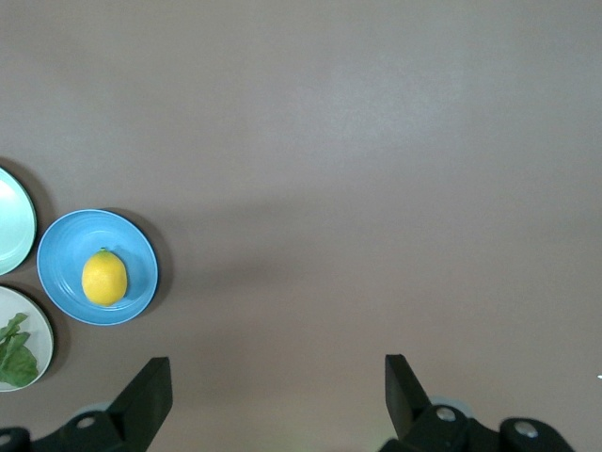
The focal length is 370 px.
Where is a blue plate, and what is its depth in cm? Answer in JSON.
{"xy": [67, 243], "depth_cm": 59.9}
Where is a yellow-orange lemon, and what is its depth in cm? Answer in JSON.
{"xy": [104, 277], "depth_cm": 55.9}
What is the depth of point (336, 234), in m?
0.598
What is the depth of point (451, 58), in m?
0.543
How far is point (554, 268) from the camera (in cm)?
60.3
